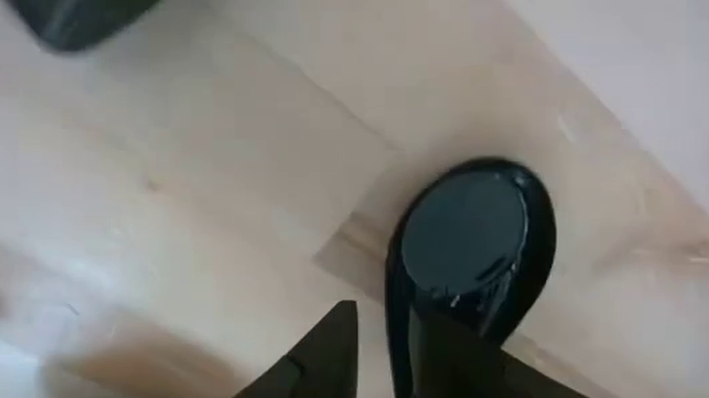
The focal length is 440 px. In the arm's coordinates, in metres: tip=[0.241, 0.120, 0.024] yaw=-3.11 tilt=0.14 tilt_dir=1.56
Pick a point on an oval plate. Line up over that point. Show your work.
Oval plate: pixel (476, 242)
Where the gripper would land: (380, 261)
Gap right in the picture ≈ 0.027 m
Gap up in the picture ≈ 0.009 m
Picture right, in the arm's axes = (cos(yaw), sin(yaw)) = (cos(-3.11), sin(-3.11)) = (-1.000, -0.032)
Picture up, in the arm's axes = (-sin(yaw), cos(yaw)) = (0.032, -1.000)
Move = gap right × picture right + gap up × picture up = 0.027 × (-1.000, -0.032) + 0.009 × (0.032, -1.000) = (-0.027, -0.010) m
Goal = tip + move = (0.241, 0.120) + (-0.027, -0.010) = (0.214, 0.110) m
Distance to move = √((-0.027)² + (-0.010)²) = 0.029 m
Already lined up (within 0.02 m)? 0.029 ≥ 0.02, so no
